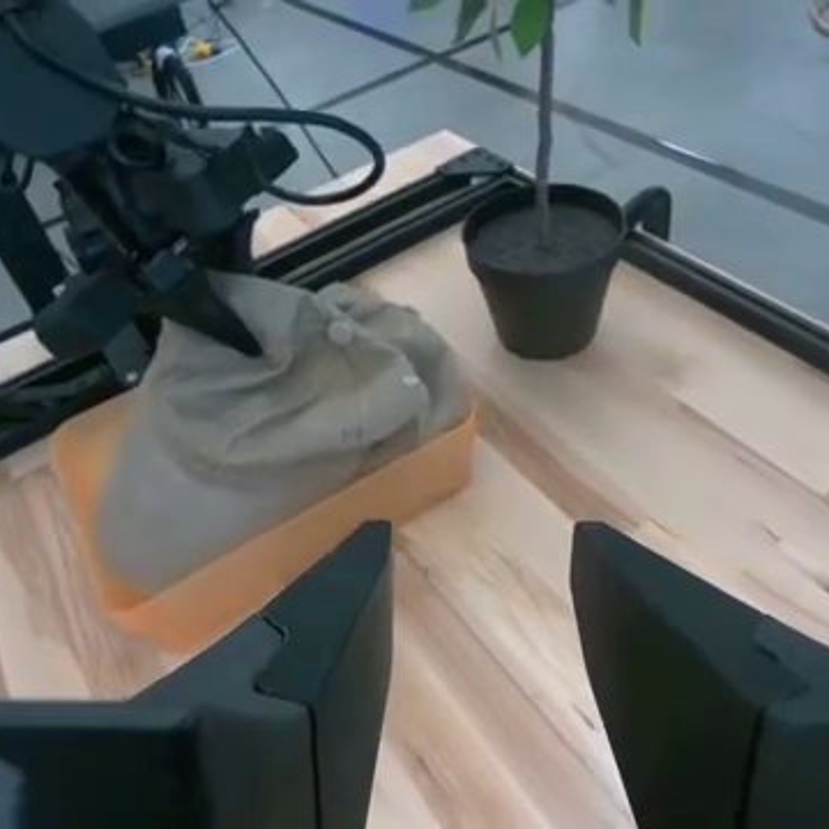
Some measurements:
Q1. Would nudging the camera rightward bring the potted plant closer to the middle of the view?
A1. yes

Q2. If I put my fingers on the left side of the potted plant, from the camera's view, are they between the potted plant and the tan hat?
A2. yes

Q3. After a horizontal flip (left swapped with right), which half of the image would the tan hat be in, left or right?
A3. right

